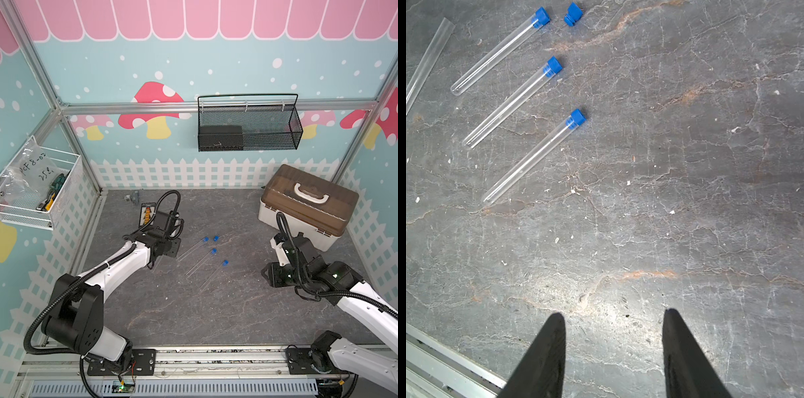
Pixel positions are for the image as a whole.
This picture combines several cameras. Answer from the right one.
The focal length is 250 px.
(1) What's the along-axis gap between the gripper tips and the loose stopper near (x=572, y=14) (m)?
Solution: Projected onto the approach axis, the distance from the fingertips to the loose stopper near (x=572, y=14) comes to 0.287m.
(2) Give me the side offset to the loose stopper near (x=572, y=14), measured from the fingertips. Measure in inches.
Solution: Taken left-right from the claw, the loose stopper near (x=572, y=14) is located 1.9in to the left.
